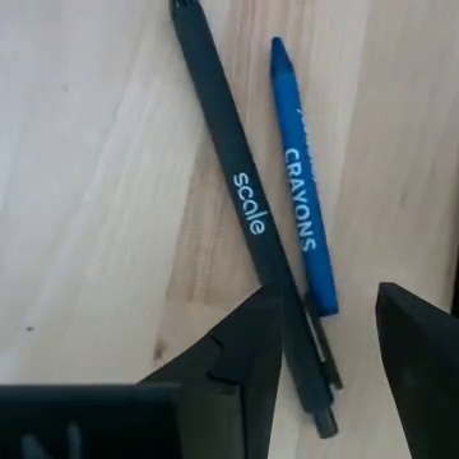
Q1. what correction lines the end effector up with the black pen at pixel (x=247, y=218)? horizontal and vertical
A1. Go 0.022 m left and 0.018 m up.

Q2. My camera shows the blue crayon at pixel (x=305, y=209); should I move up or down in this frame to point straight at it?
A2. Nudge it up.

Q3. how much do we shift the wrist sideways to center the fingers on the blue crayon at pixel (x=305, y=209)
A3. Roughly 0.005 m left for the blue crayon at pixel (x=305, y=209).

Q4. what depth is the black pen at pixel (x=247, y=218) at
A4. Roughly 0.120 m from the viewpoint.

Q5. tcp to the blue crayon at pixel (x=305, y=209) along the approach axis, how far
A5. 0.024 m or so.

